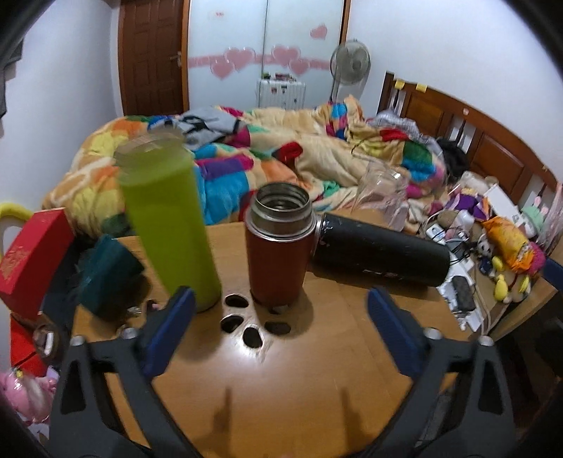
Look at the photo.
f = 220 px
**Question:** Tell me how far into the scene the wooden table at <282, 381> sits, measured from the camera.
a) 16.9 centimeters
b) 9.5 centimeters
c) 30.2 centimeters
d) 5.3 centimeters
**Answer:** a

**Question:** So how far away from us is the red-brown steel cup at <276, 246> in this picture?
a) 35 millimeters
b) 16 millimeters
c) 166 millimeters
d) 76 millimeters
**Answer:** c

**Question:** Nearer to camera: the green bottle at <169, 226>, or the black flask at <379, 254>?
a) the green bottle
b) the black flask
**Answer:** a

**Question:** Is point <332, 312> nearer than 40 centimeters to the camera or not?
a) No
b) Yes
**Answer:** b

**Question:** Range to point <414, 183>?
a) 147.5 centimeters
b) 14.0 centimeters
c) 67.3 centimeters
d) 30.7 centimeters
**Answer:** c

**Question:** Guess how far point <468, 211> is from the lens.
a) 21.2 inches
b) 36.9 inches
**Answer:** a

